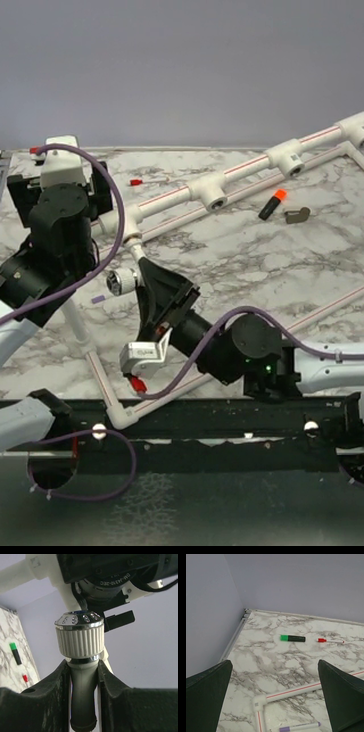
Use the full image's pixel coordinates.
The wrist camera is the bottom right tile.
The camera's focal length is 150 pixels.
Which of the green-capped marker seen at (292, 638) or the purple marker seen at (299, 726) is the shorter distance from the camera? Use a full sentence.
For the green-capped marker seen at (292, 638) versus the purple marker seen at (299, 726), closer to the camera is the purple marker.
I want to know how far the red-capped pen seen at (330, 641) is from the camera. Use a full sentence.
The red-capped pen seen at (330, 641) is at a depth of 59.1 centimetres.
Find the distance between point (328, 615) and the camera. Use a full sentence.
In camera coordinates, point (328, 615) has a depth of 66.2 centimetres.
